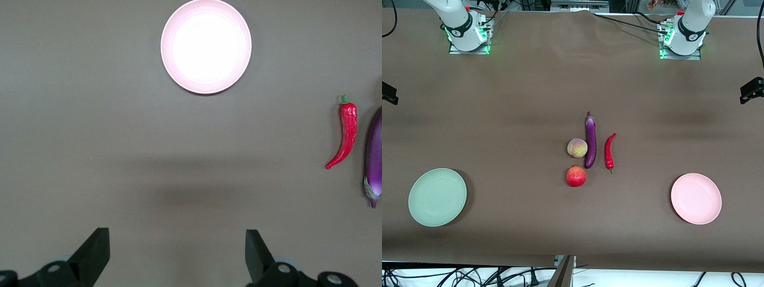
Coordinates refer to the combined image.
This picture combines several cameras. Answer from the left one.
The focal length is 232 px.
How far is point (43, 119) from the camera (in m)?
0.559
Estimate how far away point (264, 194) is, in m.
0.574
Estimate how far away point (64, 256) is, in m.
0.615
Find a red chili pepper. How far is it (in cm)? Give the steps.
Location: (344, 135)
Endpoints: (338, 163), (351, 103)
Span in pixels = sqrt((351 - 338)**2 + (163 - 103)**2) = 61 px
Real span ~ 14.2 cm
Depth = focal length * real span / span in pixels = 232 * 14.2 / 61 = 54.0 cm
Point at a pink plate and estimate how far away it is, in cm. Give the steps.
Location: (206, 47)
Endpoints: (161, 47), (251, 47)
Span in pixels = 251 - 161 = 90 px
Real span ~ 19.9 cm
Depth = focal length * real span / span in pixels = 232 * 19.9 / 90 = 51.3 cm
